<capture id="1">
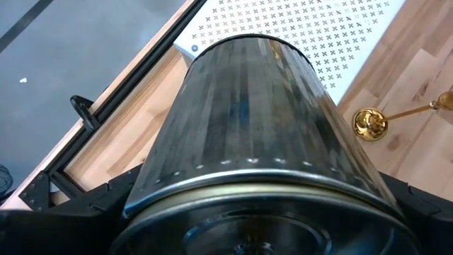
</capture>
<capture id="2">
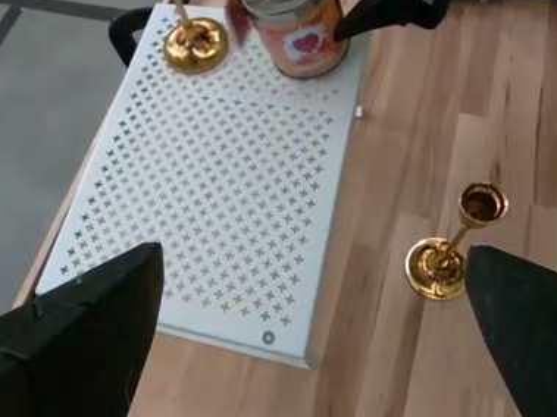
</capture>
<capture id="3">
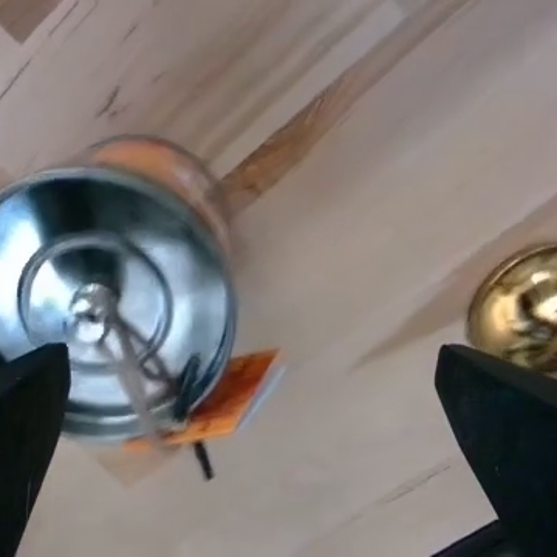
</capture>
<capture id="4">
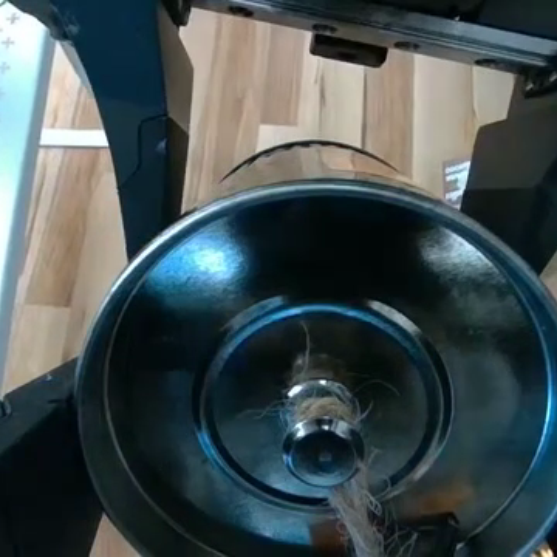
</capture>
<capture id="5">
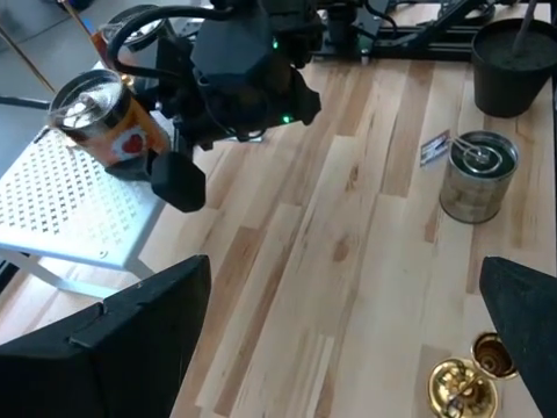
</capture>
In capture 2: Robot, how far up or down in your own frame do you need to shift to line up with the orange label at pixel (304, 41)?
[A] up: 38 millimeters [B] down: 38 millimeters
[A]
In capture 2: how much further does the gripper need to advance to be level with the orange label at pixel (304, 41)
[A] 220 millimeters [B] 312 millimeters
[B]
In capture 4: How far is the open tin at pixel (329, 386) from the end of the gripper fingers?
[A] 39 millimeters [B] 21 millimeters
[A]
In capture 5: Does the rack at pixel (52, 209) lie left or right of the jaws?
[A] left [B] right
[A]
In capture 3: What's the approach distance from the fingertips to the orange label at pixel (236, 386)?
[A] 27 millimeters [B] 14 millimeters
[A]
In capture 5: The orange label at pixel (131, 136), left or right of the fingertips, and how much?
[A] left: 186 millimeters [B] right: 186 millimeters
[A]
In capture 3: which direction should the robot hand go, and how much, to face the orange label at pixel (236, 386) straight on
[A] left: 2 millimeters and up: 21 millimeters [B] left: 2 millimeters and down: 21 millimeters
[B]
